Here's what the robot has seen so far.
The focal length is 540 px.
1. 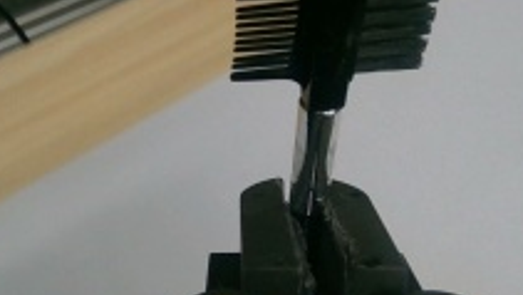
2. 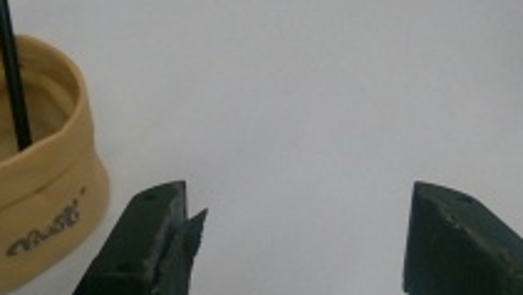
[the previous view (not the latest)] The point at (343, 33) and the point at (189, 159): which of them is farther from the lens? The point at (189, 159).
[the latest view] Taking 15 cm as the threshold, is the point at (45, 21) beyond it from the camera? Yes.
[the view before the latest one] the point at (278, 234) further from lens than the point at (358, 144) No.
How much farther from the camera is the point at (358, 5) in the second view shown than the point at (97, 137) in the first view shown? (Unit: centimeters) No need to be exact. 8 cm.
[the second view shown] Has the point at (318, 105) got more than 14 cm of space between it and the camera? Yes.
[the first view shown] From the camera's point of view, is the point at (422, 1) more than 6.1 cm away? Yes.
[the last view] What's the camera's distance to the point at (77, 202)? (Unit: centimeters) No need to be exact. Around 22 cm.
